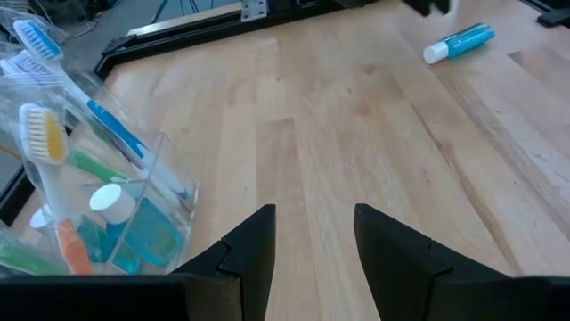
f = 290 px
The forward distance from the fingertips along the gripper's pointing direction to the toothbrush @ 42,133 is 4.5 centimetres.
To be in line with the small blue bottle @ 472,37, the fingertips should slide 22.5 centimetres right.
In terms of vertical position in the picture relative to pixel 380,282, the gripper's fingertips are further up.
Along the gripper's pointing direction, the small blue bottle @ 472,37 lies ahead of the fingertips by 30.2 centimetres.
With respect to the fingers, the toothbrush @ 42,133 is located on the left.
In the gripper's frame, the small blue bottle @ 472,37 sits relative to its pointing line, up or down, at 8.3 centimetres up.
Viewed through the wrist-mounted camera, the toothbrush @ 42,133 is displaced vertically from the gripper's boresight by 2.0 centimetres up.
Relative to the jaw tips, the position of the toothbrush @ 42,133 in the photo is higher.
